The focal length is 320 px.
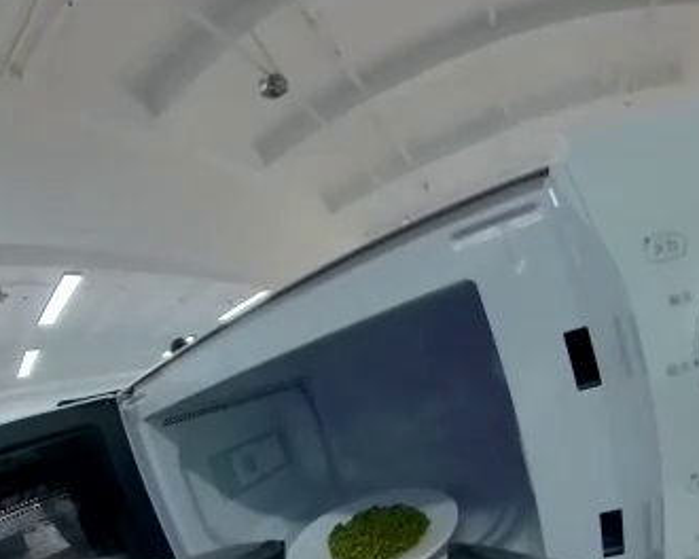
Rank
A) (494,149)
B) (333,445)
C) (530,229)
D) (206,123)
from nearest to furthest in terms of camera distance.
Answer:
(530,229) → (333,445) → (206,123) → (494,149)

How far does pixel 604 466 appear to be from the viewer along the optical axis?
0.092 metres

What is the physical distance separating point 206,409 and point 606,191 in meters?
0.347

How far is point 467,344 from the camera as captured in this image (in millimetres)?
377

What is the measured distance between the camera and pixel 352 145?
3.874 metres

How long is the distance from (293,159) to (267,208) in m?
0.703

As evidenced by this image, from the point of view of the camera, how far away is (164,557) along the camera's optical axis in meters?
0.184

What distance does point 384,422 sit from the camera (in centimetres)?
41.3

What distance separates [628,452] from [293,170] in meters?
4.204

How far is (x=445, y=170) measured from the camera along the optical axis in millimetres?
4642

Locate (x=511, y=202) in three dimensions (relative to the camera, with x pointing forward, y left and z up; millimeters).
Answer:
(126, -64, 34)

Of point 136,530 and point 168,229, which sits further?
point 168,229

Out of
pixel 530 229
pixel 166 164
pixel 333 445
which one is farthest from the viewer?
pixel 166 164

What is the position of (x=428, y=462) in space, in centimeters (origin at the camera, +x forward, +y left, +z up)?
(37.1, -10.9, -24.0)

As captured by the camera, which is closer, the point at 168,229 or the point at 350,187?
the point at 168,229

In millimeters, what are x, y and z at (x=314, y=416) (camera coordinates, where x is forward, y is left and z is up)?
(444, 54, -201)

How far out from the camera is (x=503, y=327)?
122 mm

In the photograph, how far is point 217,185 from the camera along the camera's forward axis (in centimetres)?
306.5

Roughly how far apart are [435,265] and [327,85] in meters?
3.523

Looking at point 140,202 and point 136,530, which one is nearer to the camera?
point 136,530

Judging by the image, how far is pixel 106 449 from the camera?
206mm

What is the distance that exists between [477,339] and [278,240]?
10.860ft

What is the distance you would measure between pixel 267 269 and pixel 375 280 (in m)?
3.201
